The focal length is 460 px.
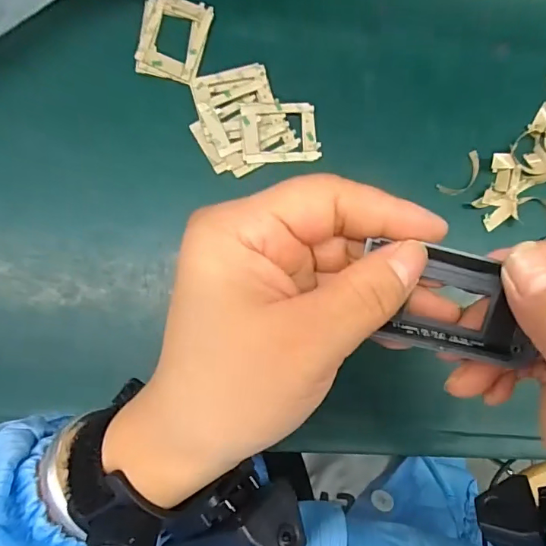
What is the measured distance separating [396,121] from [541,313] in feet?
0.811

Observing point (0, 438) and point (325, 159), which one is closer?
point (0, 438)

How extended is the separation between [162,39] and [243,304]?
0.946ft

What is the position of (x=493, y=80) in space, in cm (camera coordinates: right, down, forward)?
(17.2, -14.5, 35.5)

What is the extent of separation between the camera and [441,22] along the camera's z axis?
0.357 metres

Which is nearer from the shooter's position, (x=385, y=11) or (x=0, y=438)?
(x=0, y=438)

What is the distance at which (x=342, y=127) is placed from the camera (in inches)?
13.99

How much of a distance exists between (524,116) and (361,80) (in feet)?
0.422

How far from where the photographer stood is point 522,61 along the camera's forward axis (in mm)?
355

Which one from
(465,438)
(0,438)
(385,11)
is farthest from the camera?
(385,11)

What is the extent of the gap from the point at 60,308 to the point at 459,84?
337mm

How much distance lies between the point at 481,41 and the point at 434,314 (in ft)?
0.921

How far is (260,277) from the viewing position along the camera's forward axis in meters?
0.150

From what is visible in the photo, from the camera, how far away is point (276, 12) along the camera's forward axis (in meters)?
0.363

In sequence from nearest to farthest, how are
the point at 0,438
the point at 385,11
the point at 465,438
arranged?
1. the point at 0,438
2. the point at 465,438
3. the point at 385,11

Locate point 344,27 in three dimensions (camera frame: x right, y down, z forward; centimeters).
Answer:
(5.6, -17.5, 36.0)

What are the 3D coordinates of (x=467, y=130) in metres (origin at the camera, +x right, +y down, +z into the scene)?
(0.151, -0.106, 0.351)

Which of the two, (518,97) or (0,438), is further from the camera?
(518,97)

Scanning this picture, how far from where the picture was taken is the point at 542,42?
35.7 centimetres

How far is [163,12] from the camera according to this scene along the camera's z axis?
1.207 feet

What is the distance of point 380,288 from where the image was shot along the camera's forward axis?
15.0 cm

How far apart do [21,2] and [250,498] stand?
1.111 ft

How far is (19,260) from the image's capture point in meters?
0.359
